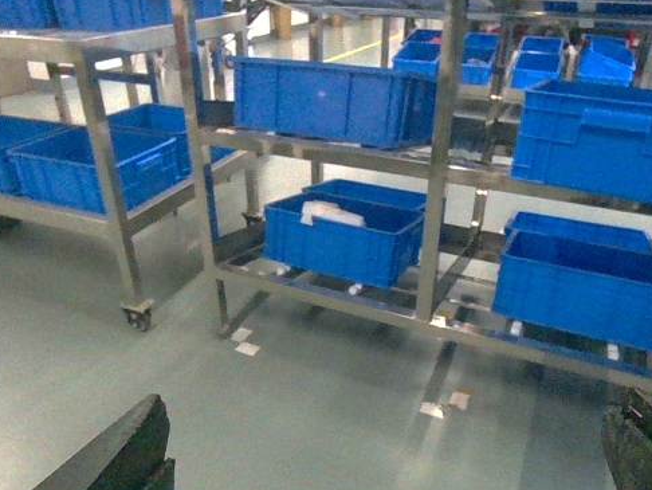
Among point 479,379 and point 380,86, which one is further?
point 479,379

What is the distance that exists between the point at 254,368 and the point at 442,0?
1.147 meters

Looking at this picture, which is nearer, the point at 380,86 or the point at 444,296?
the point at 380,86

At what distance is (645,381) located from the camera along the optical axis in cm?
117.0

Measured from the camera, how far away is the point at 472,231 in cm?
197.7

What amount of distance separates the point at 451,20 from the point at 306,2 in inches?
30.15

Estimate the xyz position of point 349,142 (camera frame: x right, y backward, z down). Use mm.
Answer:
(59, -1339, -248)

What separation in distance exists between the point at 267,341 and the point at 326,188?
58.7cm

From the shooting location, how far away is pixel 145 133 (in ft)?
6.250

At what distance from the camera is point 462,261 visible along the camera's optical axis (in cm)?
179.5

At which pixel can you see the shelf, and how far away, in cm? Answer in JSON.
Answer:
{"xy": [442, 147], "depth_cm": 115.0}

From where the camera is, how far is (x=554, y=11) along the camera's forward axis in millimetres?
1388

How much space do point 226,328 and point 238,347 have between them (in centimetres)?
7.6

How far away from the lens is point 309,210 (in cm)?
155.1

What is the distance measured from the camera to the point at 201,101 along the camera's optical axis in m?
1.417

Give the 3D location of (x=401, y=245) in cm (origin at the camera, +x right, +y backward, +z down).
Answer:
(21.2, -150.1, 0.1)

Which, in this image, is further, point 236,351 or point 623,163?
point 236,351

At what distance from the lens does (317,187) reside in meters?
1.934
